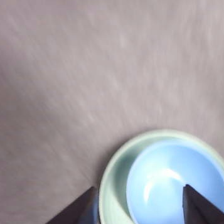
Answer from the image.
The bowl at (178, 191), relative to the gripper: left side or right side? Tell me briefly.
To line up with the bowl at (178, 191), the gripper must shift right.
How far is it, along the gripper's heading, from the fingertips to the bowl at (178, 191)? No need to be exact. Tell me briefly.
The axial distance from the jaws to the bowl at (178, 191) is 10 in.
